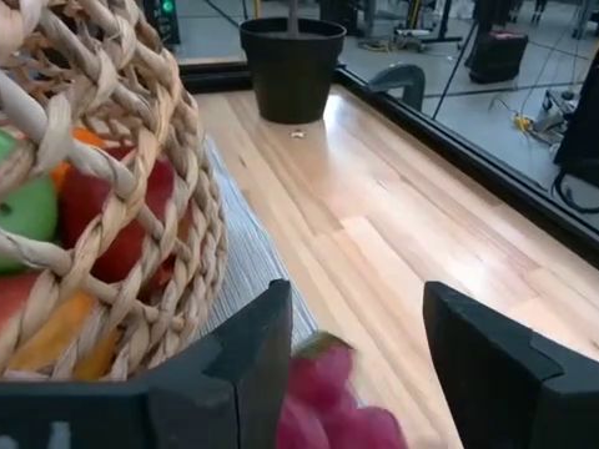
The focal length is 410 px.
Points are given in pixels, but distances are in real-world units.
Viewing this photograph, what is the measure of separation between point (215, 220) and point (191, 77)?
16.53 inches

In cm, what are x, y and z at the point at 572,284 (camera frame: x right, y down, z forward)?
(19.0, 4.2, 26.7)

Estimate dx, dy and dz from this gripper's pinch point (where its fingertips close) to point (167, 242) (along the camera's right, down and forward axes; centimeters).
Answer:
(-6.0, -1.3, 2.6)

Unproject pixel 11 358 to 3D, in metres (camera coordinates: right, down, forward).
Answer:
(-0.065, 0.030, 0.095)

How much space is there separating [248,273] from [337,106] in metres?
0.34

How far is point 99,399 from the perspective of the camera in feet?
0.12

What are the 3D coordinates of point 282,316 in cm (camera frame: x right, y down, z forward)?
(-0.3, 2.0, 8.7)

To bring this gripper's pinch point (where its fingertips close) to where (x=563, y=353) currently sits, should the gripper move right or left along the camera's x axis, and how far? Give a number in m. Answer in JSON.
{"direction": "right", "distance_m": 0.025}

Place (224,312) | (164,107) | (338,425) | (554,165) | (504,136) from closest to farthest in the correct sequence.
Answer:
(164,107) → (338,425) → (224,312) → (554,165) → (504,136)

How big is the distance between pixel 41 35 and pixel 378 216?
10.36 inches

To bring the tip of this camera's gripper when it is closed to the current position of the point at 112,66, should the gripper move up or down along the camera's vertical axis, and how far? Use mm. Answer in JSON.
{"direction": "up", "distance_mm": 62}

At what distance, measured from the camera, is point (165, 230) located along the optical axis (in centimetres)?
13.4

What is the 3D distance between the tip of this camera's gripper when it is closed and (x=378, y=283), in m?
0.16

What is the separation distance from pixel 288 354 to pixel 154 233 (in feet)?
0.21

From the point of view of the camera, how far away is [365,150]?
431mm

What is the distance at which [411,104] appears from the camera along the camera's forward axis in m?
0.54

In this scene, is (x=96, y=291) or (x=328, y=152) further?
(x=328, y=152)

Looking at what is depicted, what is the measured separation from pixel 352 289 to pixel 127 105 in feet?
0.58

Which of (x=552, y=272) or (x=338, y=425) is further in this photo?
(x=552, y=272)

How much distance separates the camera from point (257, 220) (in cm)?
31.5

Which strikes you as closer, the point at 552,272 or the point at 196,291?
the point at 196,291

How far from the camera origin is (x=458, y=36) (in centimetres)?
437.3

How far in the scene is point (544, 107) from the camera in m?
2.87

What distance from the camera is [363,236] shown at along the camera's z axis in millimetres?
304

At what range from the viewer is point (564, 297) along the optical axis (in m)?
0.26

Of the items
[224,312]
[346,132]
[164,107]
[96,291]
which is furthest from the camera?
[346,132]

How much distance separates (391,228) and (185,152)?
199 mm
